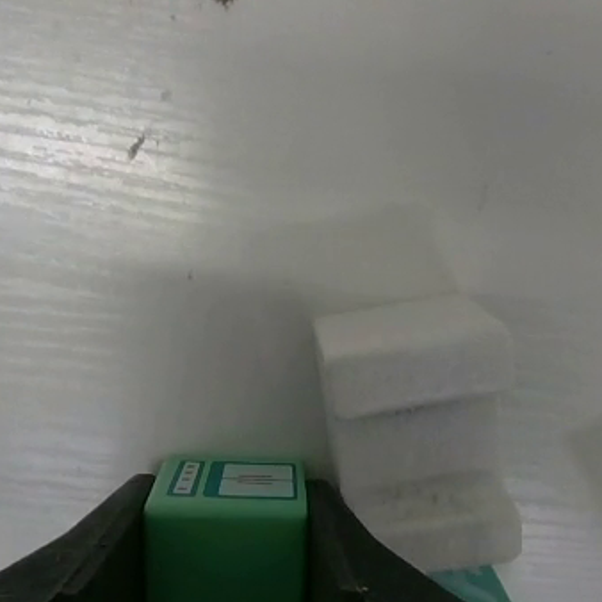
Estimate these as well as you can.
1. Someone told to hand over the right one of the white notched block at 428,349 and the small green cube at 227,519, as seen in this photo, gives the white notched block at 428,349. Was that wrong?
No
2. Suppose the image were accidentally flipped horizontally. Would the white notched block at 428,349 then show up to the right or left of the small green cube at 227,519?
Left
